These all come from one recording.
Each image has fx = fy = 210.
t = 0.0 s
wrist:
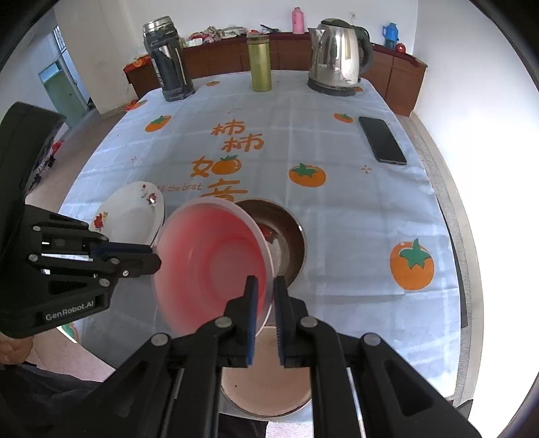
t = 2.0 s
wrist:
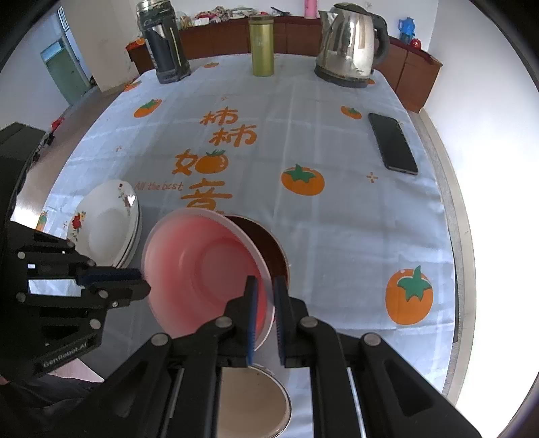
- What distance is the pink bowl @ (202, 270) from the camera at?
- 183 mm
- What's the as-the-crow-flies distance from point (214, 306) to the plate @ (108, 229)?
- 235 mm
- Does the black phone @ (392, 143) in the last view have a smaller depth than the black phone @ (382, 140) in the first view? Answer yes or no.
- Yes
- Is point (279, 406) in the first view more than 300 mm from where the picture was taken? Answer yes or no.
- No
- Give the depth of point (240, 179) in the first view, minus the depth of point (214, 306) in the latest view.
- 173 mm
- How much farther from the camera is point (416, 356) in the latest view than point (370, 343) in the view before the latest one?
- 118 mm
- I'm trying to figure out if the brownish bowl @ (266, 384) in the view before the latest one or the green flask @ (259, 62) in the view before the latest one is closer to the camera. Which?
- The brownish bowl
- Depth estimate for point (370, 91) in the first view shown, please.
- 514 mm
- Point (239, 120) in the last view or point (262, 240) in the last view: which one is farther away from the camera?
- Point (239, 120) in the last view
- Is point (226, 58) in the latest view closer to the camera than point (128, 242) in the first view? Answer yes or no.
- No
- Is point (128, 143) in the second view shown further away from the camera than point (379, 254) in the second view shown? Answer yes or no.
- Yes
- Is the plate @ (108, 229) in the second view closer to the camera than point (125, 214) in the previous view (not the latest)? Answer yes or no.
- Yes
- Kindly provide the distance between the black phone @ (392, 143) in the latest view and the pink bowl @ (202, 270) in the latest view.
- 389 mm
